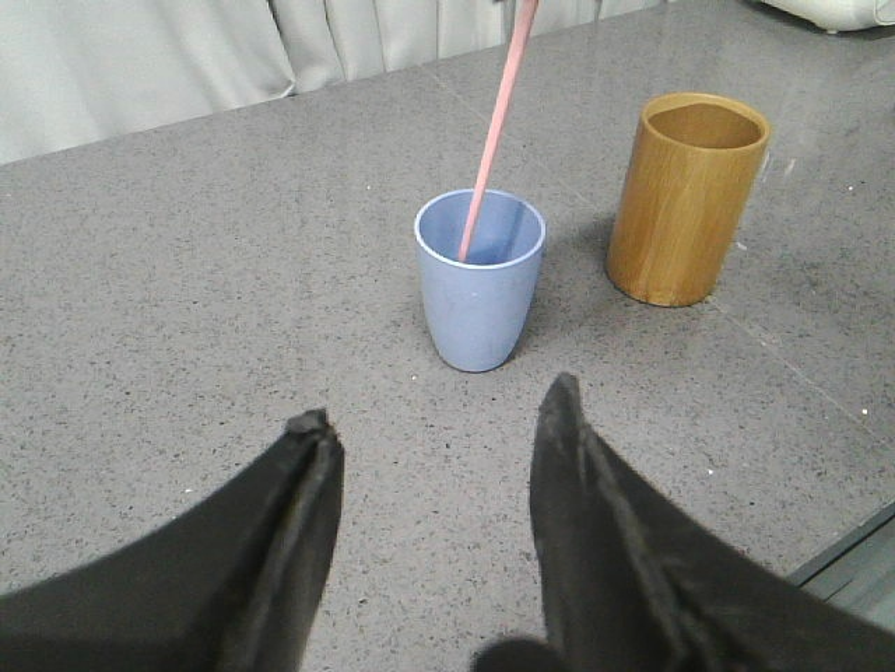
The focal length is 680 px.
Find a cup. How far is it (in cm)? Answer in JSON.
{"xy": [478, 287], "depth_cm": 39.1}
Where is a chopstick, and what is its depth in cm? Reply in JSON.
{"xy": [497, 126], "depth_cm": 35.1}
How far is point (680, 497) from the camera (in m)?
0.396
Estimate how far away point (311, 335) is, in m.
0.489
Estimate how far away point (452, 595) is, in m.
0.355
